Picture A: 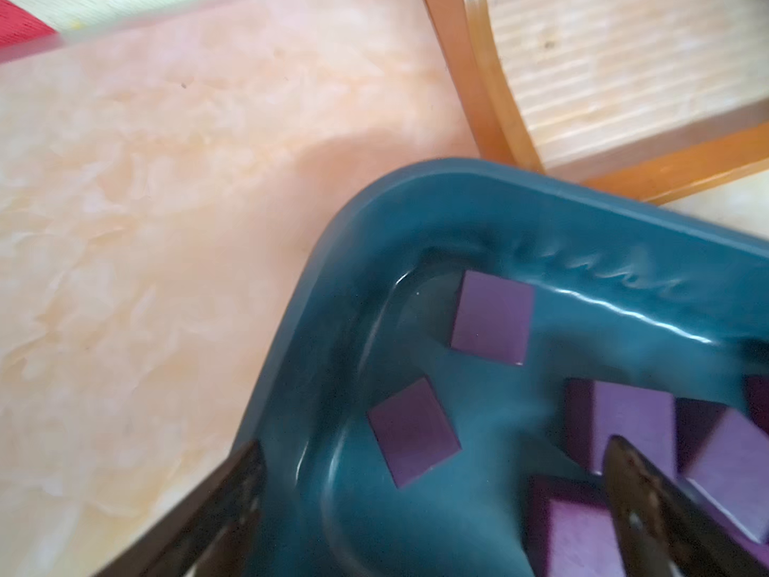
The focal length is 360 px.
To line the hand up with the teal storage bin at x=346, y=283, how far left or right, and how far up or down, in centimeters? Centering the claw on the teal storage bin at x=346, y=283 means moving it 3.1 cm left and 1.8 cm up.
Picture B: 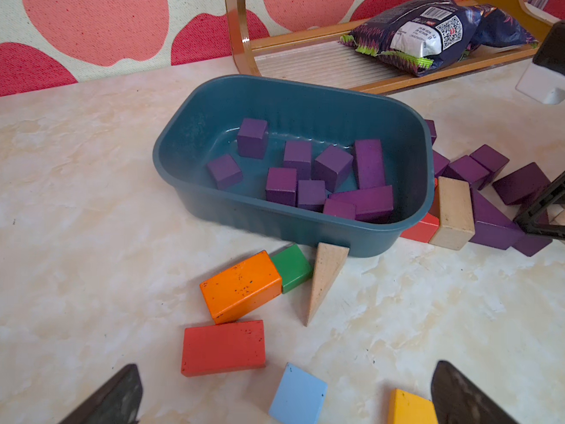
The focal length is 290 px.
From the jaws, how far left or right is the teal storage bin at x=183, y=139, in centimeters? The lateral move that lines the hand up with the teal storage bin at x=183, y=139 is 10.2 cm left.
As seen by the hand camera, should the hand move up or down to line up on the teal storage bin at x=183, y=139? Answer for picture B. In my own camera frame, to point at the teal storage bin at x=183, y=139 I have to go up.
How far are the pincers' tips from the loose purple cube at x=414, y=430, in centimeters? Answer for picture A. The distance from the fingertips to the loose purple cube at x=414, y=430 is 5.3 cm.
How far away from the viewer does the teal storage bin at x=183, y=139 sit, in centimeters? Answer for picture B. The distance from the camera to the teal storage bin at x=183, y=139 is 29.6 cm.
